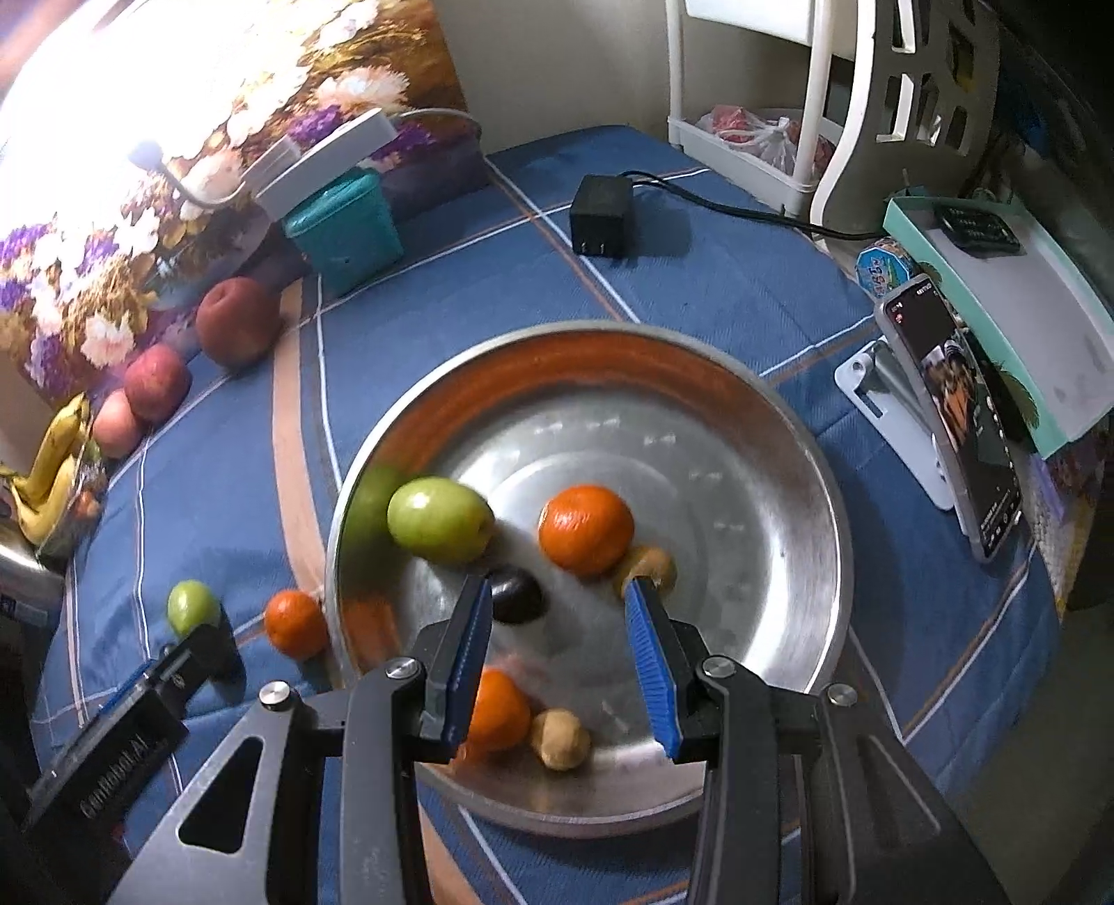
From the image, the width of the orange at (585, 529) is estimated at 38mm.
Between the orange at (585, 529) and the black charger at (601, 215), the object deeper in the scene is the black charger.
